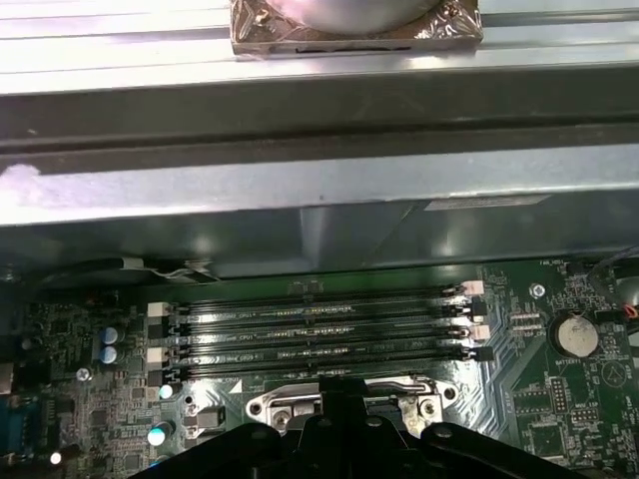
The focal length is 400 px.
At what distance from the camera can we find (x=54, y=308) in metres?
0.20

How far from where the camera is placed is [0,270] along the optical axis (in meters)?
0.14

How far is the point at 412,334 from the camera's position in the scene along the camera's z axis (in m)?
0.20

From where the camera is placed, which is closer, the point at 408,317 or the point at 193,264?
the point at 193,264

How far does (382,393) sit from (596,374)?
0.11 m

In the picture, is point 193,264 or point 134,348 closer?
point 193,264

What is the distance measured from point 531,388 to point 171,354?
0.18 m

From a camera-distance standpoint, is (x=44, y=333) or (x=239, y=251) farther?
(x=44, y=333)

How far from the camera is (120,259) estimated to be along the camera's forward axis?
6.06 inches

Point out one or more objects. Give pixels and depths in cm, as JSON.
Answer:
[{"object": "coin battery", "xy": [574, 333], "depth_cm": 19.6}, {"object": "case wall", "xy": [319, 190], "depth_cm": 5.5}]

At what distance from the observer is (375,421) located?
0.12m

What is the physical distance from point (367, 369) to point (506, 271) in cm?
8.9

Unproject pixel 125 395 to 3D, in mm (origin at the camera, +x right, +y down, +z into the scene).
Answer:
(-95, 74, 192)

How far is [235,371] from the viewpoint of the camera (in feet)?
0.64

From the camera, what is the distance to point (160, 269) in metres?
0.17

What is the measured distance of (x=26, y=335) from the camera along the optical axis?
19.3 cm

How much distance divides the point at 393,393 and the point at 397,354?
0.061 feet

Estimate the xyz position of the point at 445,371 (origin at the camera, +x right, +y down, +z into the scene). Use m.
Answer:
(0.063, 0.064, 0.197)
